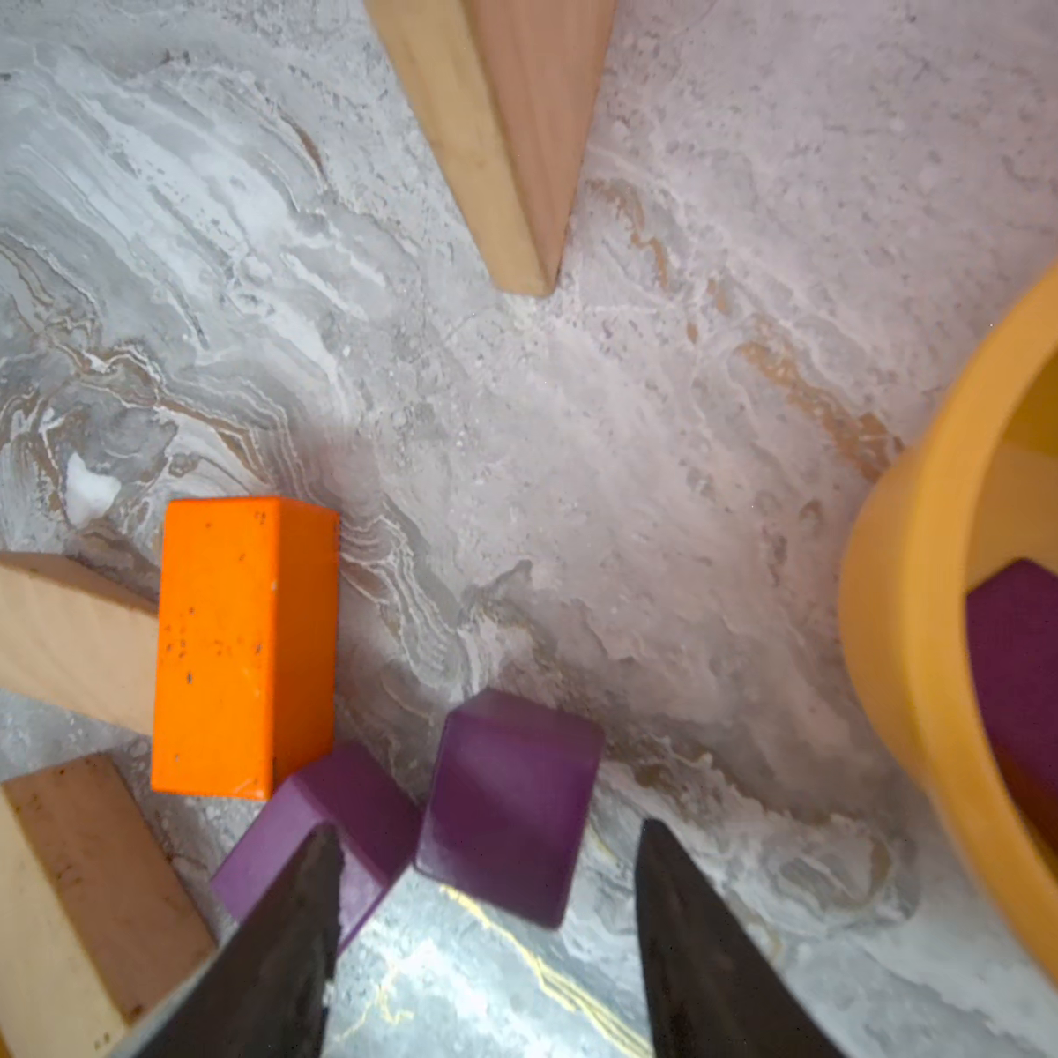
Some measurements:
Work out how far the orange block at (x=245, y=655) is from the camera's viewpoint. About 4.9 in.
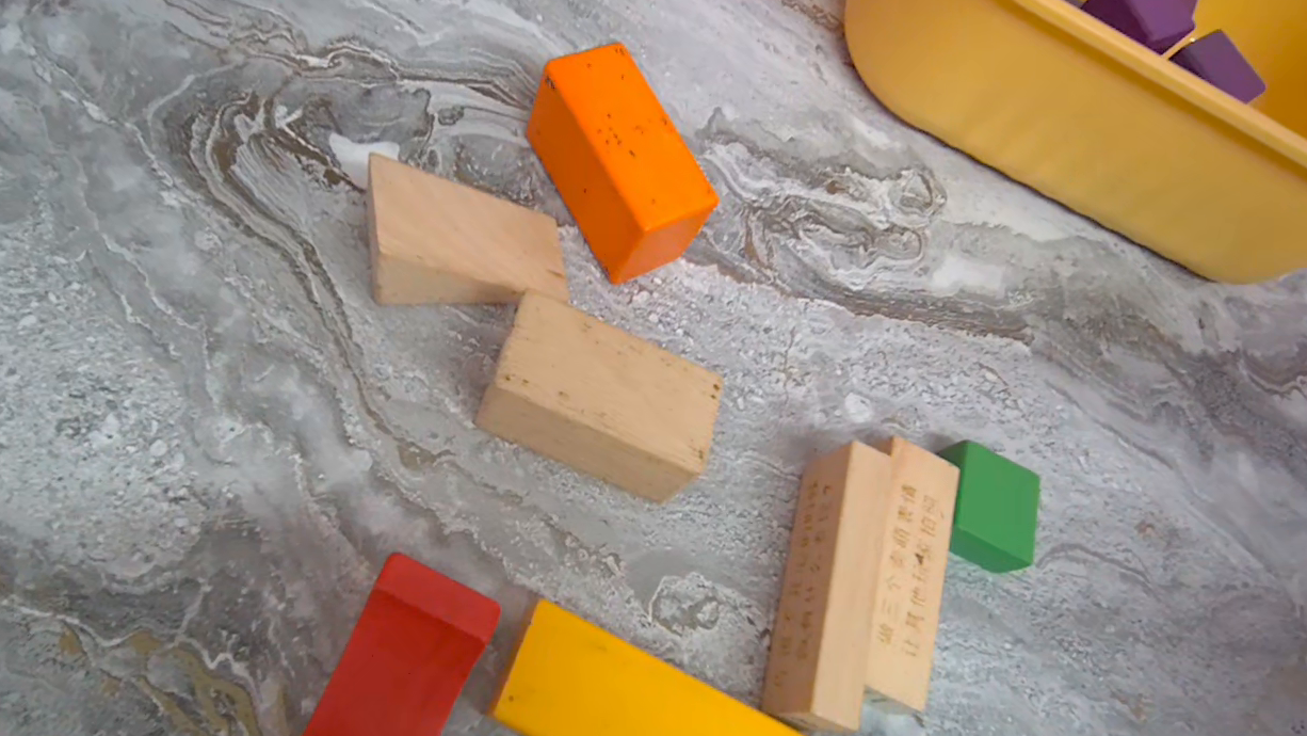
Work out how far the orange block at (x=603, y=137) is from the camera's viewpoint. About 8.3 in.
